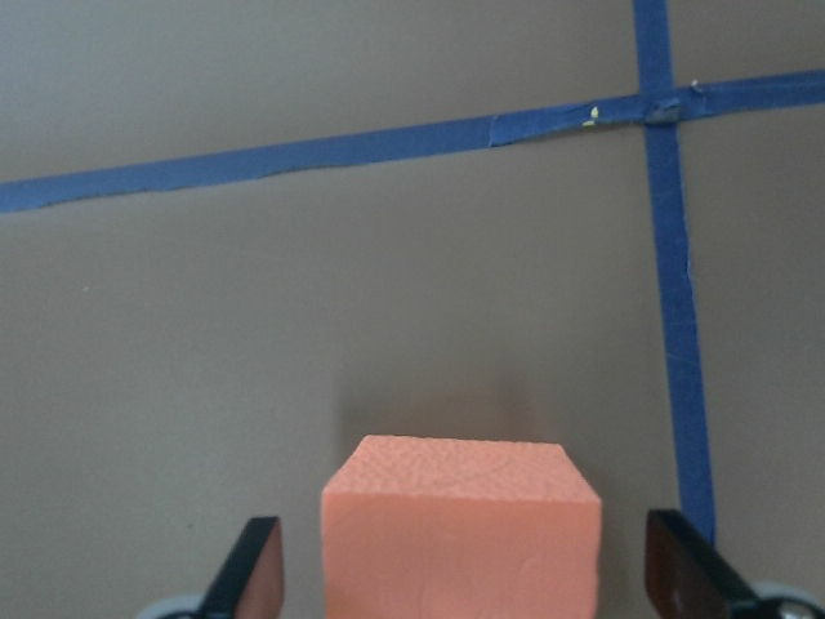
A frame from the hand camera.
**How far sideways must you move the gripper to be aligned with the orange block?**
About 6mm to the left, I think.

